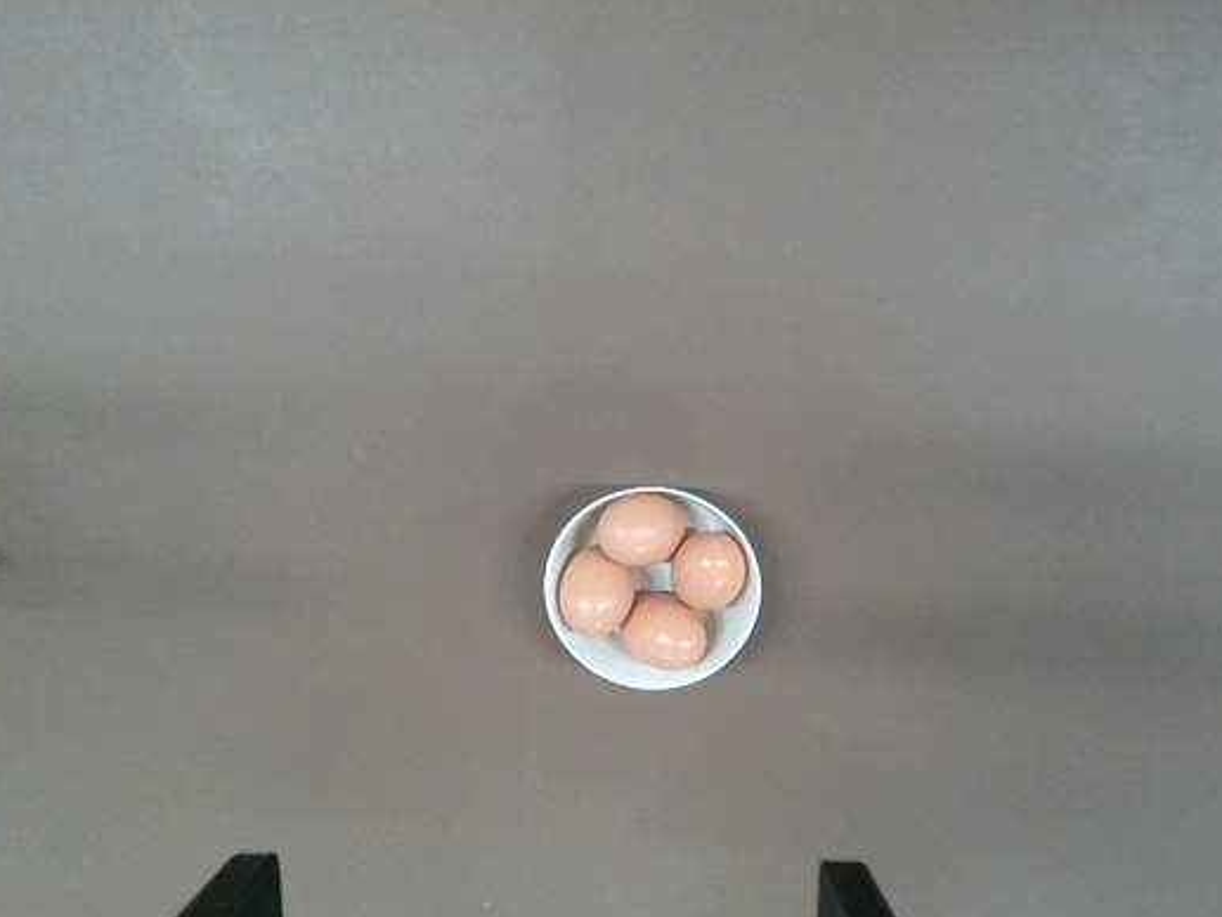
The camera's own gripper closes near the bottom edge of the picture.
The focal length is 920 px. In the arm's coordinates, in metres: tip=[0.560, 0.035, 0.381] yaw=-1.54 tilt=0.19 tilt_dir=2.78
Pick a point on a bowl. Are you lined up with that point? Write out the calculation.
Bowl: at (603, 655)
Where the gripper would land: (641, 459)
Offset right in the picture ≈ -0.020 m
Offset up in the picture ≈ -0.106 m
Picture right, in the arm's axes = (cos(yaw), sin(yaw)) = (cos(-1.54), sin(-1.54)) = (0.031, -1.000)
Picture up, in the arm's axes = (-sin(yaw), cos(yaw)) = (1.000, 0.031)
Move = offset right × picture right + offset up × picture up = -0.020 × (0.031, -1.000) + (-0.106) × (1.000, 0.031) = (-0.107, 0.017) m
Goal = tip + move = (0.560, 0.035) + (-0.107, 0.017) = (0.453, 0.052) m
Length of the move = √((-0.107)² + 0.017²) = 0.108 m
Lined up (within 0.02 m)? 0.108 ≥ 0.02, so no
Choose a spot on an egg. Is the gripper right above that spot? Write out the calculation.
Egg: at (710, 568)
Where the gripper would land: (641, 459)
Offset right in the picture ≈ 0.039 m
Offset up in the picture ≈ -0.051 m
Picture right, in the arm's axes = (cos(yaw), sin(yaw)) = (cos(-1.54), sin(-1.54)) = (0.031, -1.000)
Picture up, in the arm's axes = (-sin(yaw), cos(yaw)) = (1.000, 0.031)
Move = offset right × picture right + offset up × picture up = 0.039 × (0.031, -1.000) + (-0.051) × (1.000, 0.031) = (-0.050, -0.041) m
Goal = tip + move = (0.560, 0.035) + (-0.050, -0.041) = (0.510, -0.006) m
Length of the move = √((-0.050)² + (-0.041)²) = 0.065 m
Lined up (within 0.02 m)? 0.065 ≥ 0.02, so no
